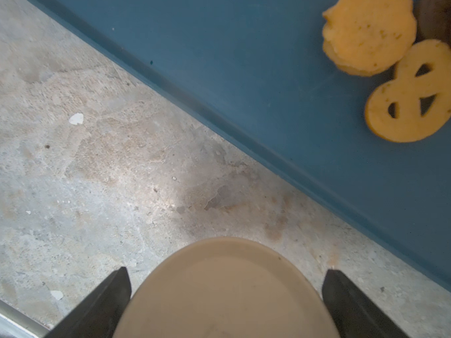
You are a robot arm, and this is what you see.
side offset from the gripper to the tray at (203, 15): Left by 13 millimetres.
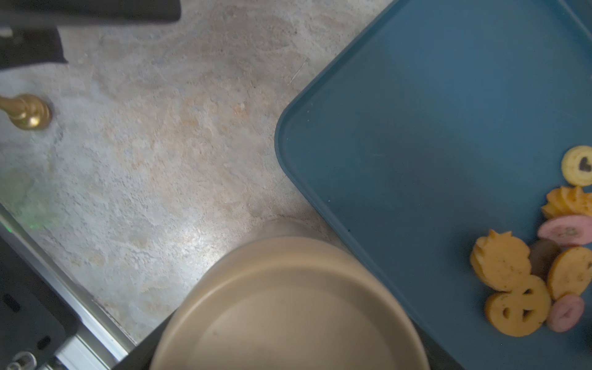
side offset from the gripper to the blue tray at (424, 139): Right by 111 millimetres.
